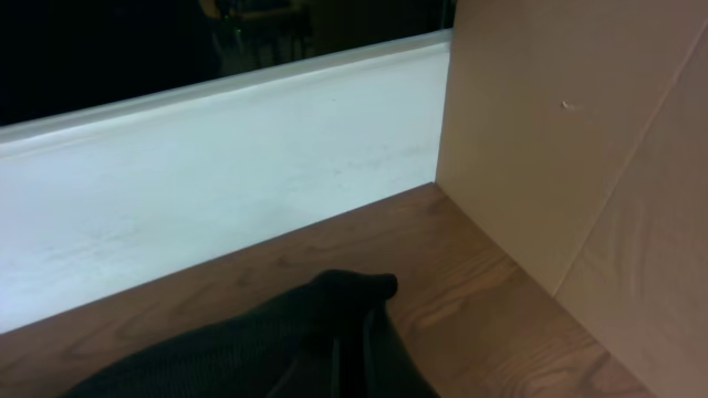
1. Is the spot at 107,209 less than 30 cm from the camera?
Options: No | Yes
No
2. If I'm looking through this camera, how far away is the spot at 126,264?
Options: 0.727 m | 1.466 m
0.727 m
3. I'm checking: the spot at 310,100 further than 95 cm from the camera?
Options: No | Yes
No
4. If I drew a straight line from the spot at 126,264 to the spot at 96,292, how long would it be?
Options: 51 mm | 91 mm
91 mm
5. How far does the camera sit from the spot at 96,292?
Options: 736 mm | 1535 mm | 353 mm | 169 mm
736 mm
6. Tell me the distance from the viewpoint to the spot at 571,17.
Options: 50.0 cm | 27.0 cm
50.0 cm
